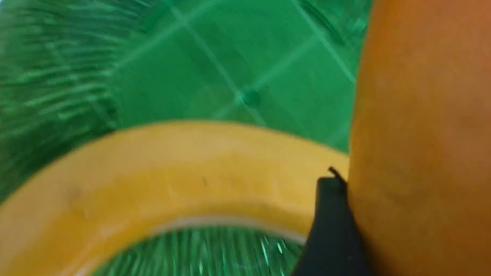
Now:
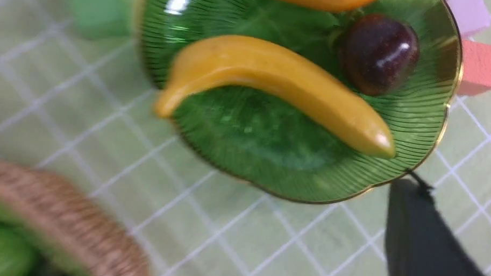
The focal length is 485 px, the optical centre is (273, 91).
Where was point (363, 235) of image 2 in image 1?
out of view
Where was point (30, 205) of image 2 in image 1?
out of view
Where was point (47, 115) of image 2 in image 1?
out of view
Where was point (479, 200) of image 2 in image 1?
out of view
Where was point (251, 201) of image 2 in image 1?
out of view
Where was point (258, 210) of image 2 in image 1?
out of view
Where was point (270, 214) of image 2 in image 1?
out of view
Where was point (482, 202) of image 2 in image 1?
out of view
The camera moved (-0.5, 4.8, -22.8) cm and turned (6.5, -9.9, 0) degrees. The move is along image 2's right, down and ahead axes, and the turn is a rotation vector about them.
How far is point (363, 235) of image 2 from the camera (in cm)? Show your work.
Match in image 1: out of view, so can't triangulate
Depth by eye ~ 41.8 cm
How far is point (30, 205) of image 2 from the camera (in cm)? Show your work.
Match in image 1: out of view, so can't triangulate
Depth by eye ~ 26.1 cm
